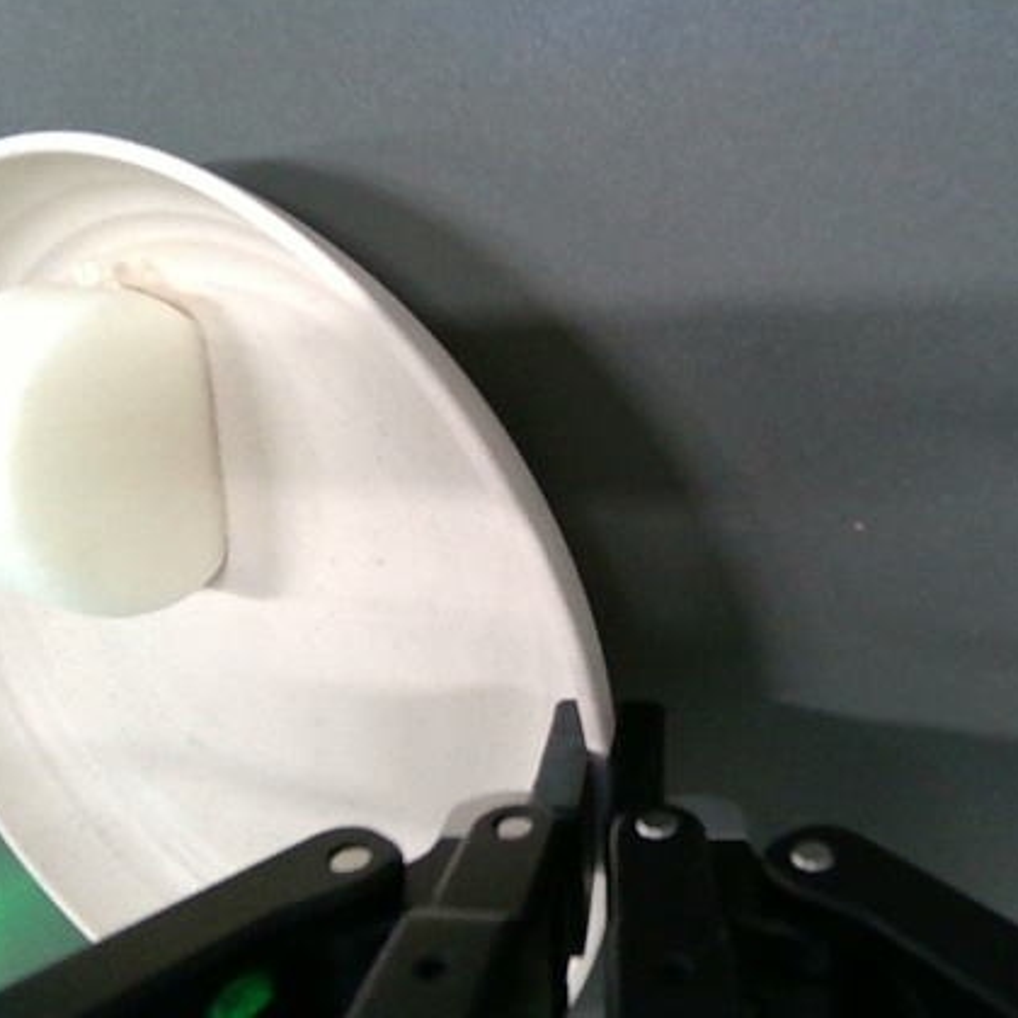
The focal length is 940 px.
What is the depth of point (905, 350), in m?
0.129
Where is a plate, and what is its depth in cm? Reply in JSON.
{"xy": [389, 607], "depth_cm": 17.2}
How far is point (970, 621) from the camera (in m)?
0.139
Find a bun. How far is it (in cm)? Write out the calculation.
Position in the image: (69, 452)
Opposite edges: (65, 284), (65, 609)
Size in the image = 609 - 284 = 325 px
True size ≈ 5.5 cm
Distance from the camera = focal length * true size / size in the image = 940 * 5.5 / 325 = 15.9 cm
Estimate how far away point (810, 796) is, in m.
0.162
